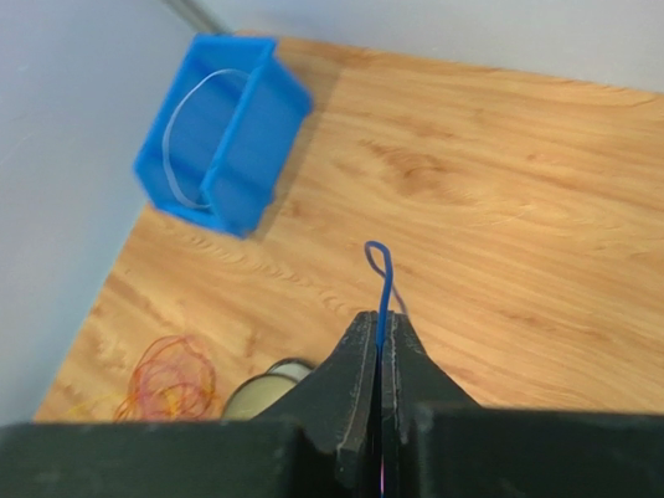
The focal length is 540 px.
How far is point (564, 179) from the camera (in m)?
0.550
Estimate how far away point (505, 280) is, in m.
0.546
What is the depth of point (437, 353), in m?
0.554
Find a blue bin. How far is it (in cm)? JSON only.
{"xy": [245, 102], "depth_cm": 63.8}
